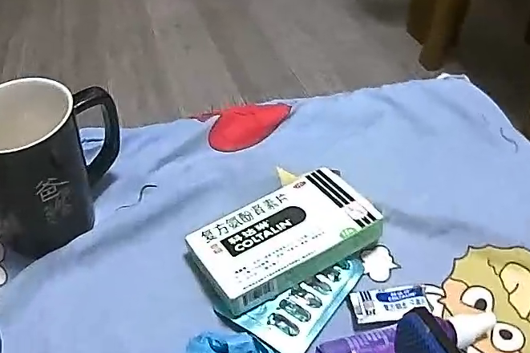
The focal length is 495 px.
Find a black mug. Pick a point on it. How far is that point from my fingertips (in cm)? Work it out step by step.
Where the fingertips would meet: pixel (197, 310), depth ≈ 13.1 cm
Black mug: pixel (36, 171), depth ≈ 30.2 cm
Ahead = object depth - fingertip depth = 30.2 - 13.1 = 17.1 cm
Right of the fingertips ≈ -10.3 cm
Down from the fingertips ≈ -4.1 cm
Distance = sqrt(ahead^2 + right^2 + down^2) = sqrt(17.1^2 + (-10.3)^2 + (-4.1)^2) = 20.4 cm
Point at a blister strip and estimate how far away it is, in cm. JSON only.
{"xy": [305, 311], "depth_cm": 31.1}
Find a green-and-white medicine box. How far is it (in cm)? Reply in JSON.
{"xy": [285, 235], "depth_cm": 33.4}
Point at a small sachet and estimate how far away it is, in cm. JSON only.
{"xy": [393, 300], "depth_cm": 30.9}
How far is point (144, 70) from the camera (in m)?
0.98
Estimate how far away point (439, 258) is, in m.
0.34
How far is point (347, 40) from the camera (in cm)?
102.0
